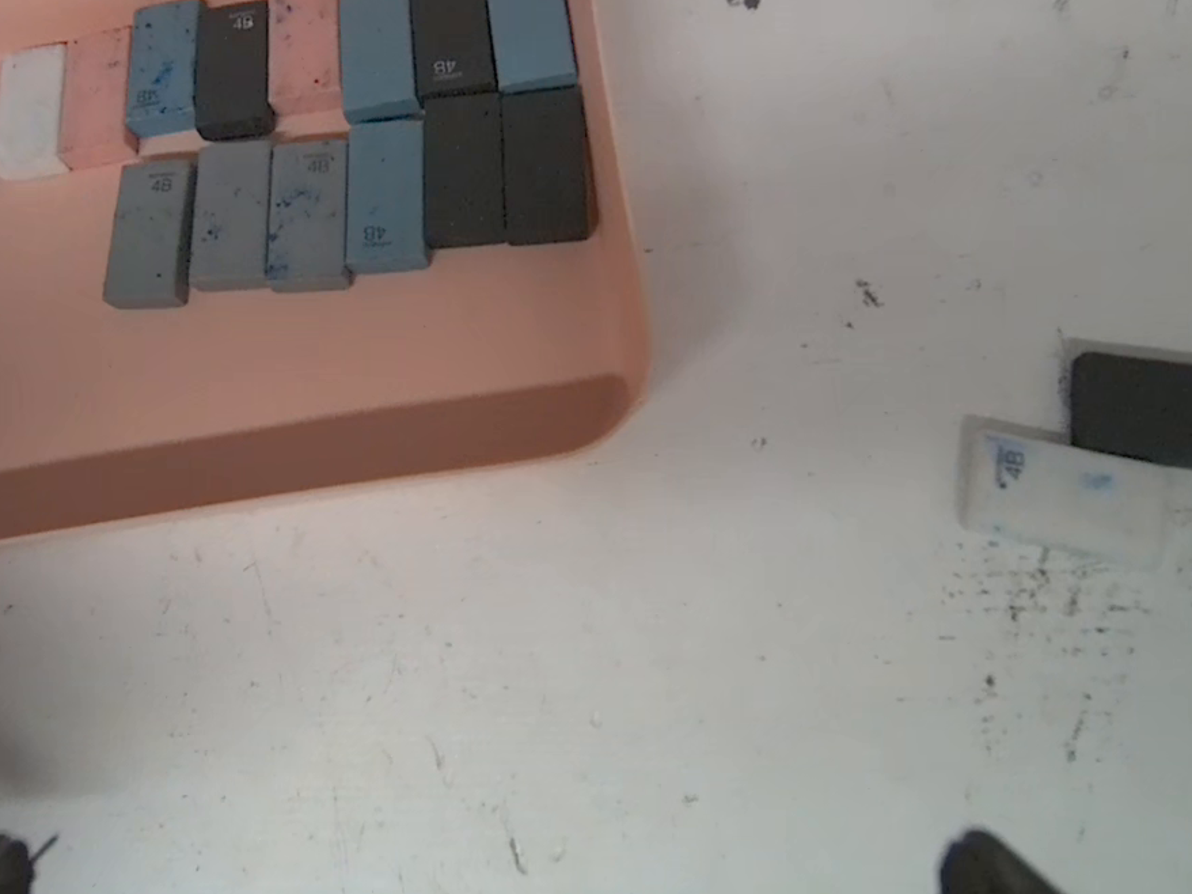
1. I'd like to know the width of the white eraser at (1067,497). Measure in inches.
1.0
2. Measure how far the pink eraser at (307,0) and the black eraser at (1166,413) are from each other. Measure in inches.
11.0
